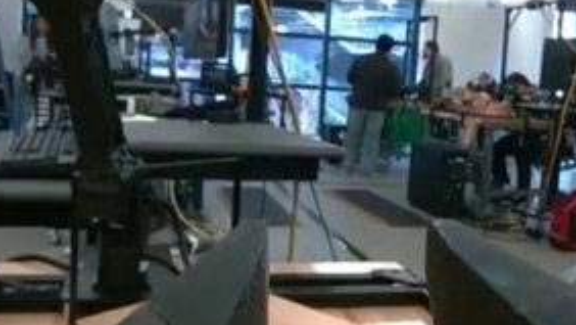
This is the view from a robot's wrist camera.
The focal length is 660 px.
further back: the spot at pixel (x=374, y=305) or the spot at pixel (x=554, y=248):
the spot at pixel (x=554, y=248)
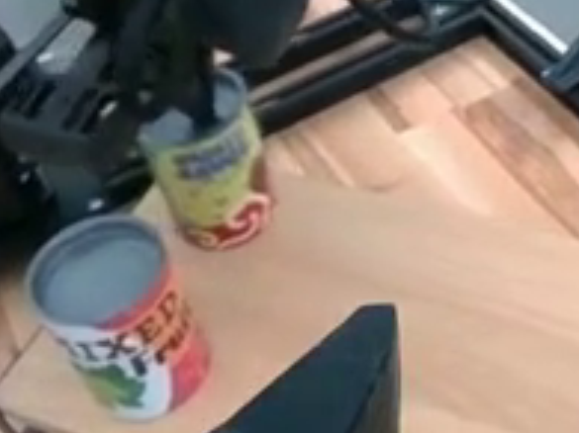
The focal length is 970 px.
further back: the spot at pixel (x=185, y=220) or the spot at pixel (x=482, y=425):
the spot at pixel (x=185, y=220)
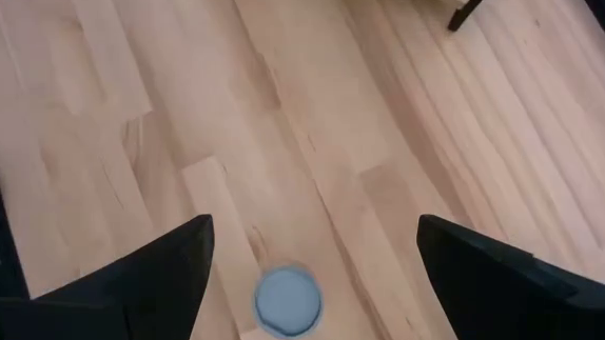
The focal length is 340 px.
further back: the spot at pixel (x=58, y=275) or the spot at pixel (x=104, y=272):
the spot at pixel (x=58, y=275)
